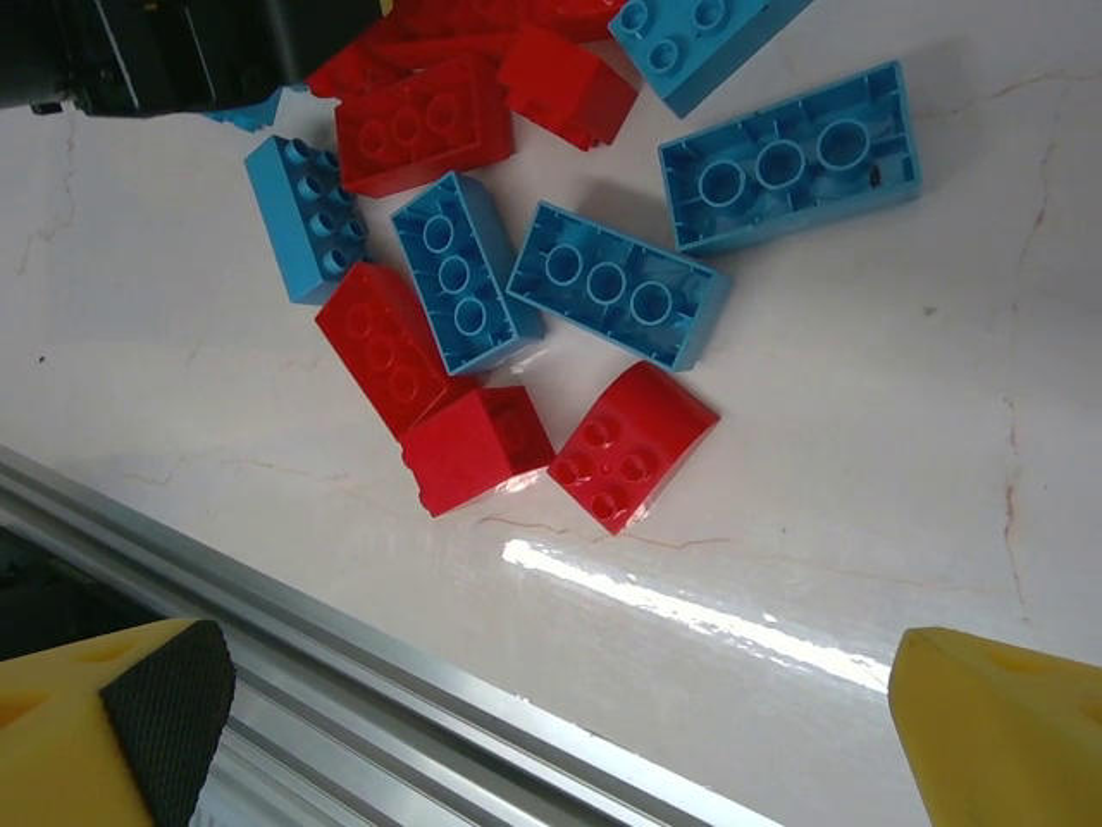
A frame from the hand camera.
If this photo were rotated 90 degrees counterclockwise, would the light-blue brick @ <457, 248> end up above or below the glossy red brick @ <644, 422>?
Below
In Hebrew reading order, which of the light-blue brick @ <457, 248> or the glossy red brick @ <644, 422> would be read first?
The glossy red brick
